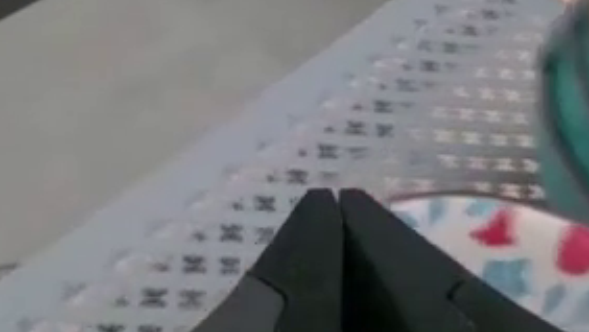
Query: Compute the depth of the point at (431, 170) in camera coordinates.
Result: The camera is 24.7 centimeters from the point at (431, 170).
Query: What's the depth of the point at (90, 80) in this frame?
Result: 145.0 centimeters or so.
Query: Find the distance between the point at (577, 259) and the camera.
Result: The depth is 14.6 centimeters.
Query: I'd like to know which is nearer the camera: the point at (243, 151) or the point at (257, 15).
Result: That's the point at (243, 151).
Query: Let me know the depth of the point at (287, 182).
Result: That's 23.3 centimeters.
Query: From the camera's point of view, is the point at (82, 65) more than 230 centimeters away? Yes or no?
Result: no
